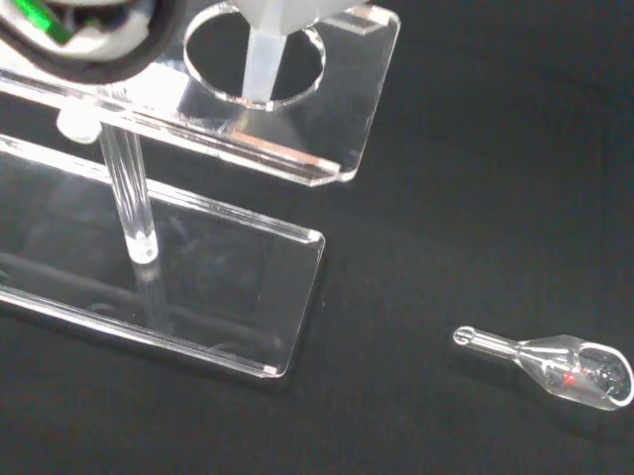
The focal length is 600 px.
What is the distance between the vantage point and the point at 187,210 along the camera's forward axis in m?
0.378

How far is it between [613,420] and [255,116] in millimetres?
294

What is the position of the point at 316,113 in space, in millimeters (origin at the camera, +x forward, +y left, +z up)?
(194, 1, 40)

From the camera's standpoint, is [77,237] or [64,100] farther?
[77,237]

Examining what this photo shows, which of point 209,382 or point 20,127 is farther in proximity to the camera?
point 20,127

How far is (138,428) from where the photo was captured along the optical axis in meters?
0.315

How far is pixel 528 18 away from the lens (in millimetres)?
514

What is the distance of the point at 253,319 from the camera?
13.83 inches

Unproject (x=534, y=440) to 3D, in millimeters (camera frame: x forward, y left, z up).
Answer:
(344, -121, -115)

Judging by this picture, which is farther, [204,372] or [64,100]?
[204,372]

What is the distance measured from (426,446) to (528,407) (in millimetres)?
68

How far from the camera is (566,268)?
0.403 metres

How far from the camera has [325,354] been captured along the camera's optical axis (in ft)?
1.144

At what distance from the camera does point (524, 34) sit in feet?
1.654

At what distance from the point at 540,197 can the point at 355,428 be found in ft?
0.698

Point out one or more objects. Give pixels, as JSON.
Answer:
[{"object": "small glass scoop", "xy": [567, 363]}]

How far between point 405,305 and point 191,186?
6.10 inches

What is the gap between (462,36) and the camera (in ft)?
1.615
